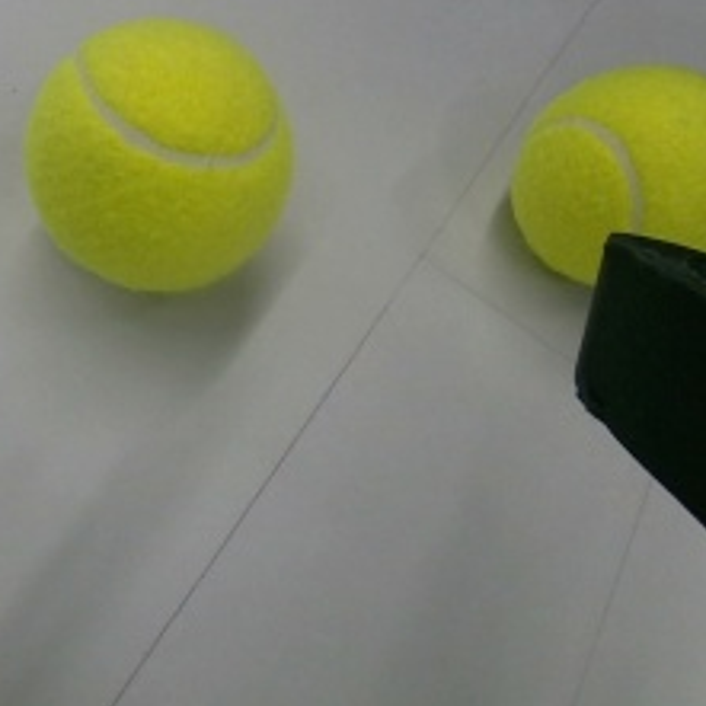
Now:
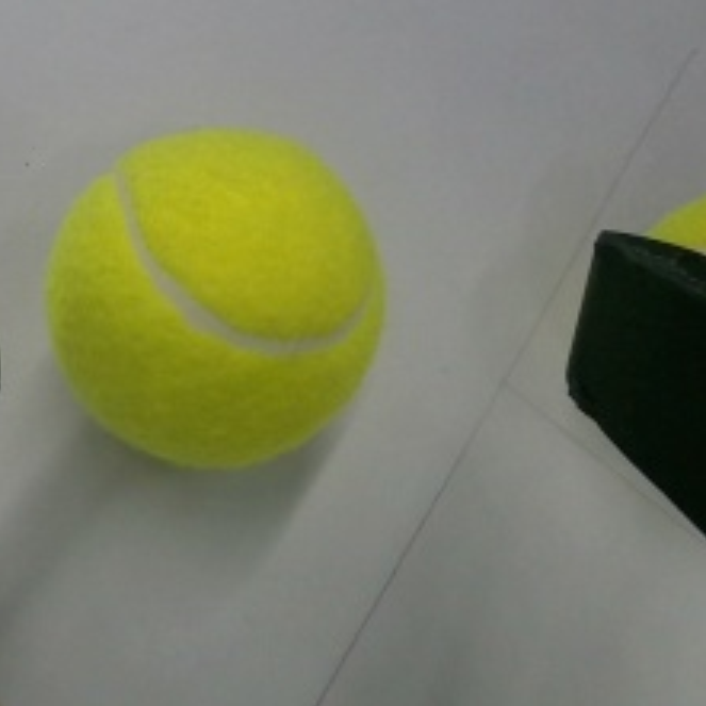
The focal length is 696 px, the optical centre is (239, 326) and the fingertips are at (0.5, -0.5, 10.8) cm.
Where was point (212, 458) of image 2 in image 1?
[157, 271]
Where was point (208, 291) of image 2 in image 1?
[140, 117]
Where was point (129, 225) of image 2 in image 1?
[82, 79]
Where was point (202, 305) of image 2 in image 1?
[136, 127]
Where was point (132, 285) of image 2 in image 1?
[84, 120]
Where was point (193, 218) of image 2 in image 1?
[129, 68]
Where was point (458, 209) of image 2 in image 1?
[383, 122]
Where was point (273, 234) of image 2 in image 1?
[189, 75]
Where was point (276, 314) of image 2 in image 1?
[193, 133]
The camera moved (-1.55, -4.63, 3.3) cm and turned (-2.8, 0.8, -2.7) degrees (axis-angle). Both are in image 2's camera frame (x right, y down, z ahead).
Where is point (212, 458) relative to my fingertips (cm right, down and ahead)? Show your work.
Match in image 1: (157, 271)
Lens distortion: small
Without the rotation = (157, 271) rotated by (2.8, -0.8, 2.7) degrees = (150, 232)
Parallax in y = 232 - 458 = -226 px
Pixels from centre = 232 - 326 = -94 px
Depth = (focal length · move down - pixels from centre · move ahead) / parallax = (696 · (-4.63) - (-94) · 3.3) / (-226) = (-3222.48 - (-310.2)) / (-226) = -2912.28 / (-226) = 12.9 cm
Right of the camera = (x - centre x) · depth / focal length = (212 - 239) · 12.9 / 696 = -0.5 cm
Down from the camera = (y - centre y) · depth / focal length = (458 - 326) · 12.9 / 696 = 2.4 cm
From the fingertips = (right, down, depth) - fingertips = (-0.5, 2.4, 12.9) - (0.5, -0.5, 10.8) = (-1.0, 2.9, 2.1) cm
Between the fingers? no
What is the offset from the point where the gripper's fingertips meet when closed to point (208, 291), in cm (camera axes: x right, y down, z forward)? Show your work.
Match in image 1: (140, 117)
Lens distortion: small
Without the rotation = (140, 117) rotated by (2.8, -0.8, 2.7) degrees = (139, 74)
Parallax in y = 74 - 291 = -217 px
Pixels from centre = 74 - 326 = -252 px
Depth = (focal length · move down - pixels from centre · move ahead) / parallax = (696 · (-4.63) - (-252) · 3.3) / (-217) = (-3222.48 - (-831.6)) / (-217) = -2390.88 / (-217) = 11.0 cm
Right of the camera = (x - centre x) · depth / focal length = (208 - 239) · 11.0 / 696 = -0.5 cm
Down from the camera = (y - centre y) · depth / focal length = (291 - 326) · 11.0 / 696 = -0.6 cm
From the fingertips = (right, down, depth) - fingertips = (-0.5, -0.6, 11.0) - (0.5, -0.5, 10.8) = (-1.0, -0.1, 0.2) cm
Between the fingers? yes
